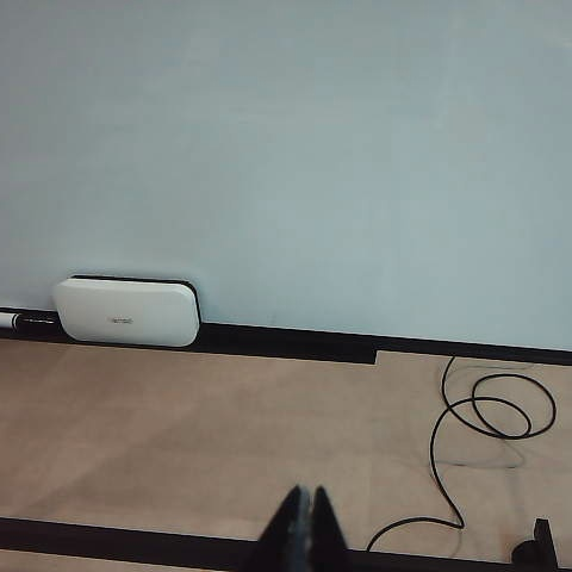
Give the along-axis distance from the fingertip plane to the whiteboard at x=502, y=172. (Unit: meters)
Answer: 0.345m.
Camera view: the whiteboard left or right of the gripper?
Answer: Right.
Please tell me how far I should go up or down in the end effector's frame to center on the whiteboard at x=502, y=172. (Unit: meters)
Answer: 0.064m down.
